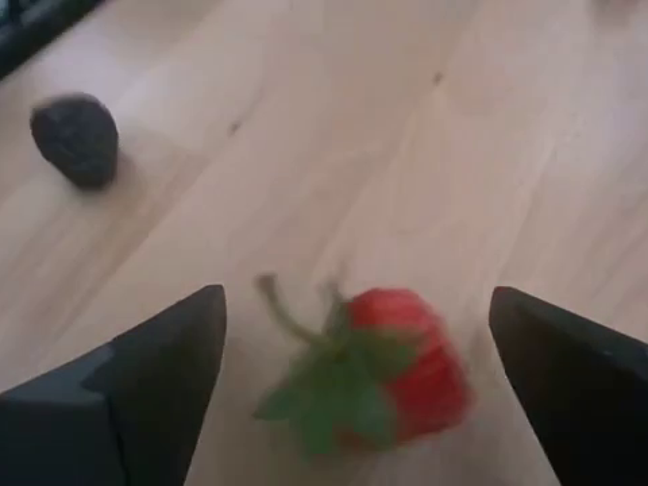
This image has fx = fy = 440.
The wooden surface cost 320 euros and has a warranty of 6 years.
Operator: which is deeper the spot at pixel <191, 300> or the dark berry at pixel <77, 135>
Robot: the dark berry at pixel <77, 135>
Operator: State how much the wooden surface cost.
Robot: 320 euros
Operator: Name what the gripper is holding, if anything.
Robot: Nothing clearly; its jaws are open.
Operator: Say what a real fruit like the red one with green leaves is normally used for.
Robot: Eating
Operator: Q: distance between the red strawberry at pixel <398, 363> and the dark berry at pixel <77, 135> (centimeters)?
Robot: 10.7 cm
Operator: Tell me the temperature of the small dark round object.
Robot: Can't tell from the photo.
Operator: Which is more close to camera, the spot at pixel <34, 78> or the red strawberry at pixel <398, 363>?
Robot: the red strawberry at pixel <398, 363>
